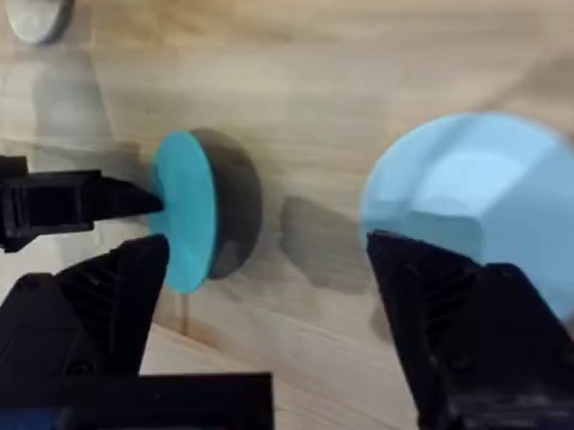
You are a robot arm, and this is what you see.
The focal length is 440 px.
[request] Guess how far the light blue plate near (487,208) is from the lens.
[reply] about 8.9 in
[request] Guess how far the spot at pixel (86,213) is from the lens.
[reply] about 11.4 in
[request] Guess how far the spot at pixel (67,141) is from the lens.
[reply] about 16.0 in
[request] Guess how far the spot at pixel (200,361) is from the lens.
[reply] about 13.5 in
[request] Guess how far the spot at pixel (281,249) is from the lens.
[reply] about 11.6 in
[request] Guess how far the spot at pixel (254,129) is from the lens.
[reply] about 11.7 in
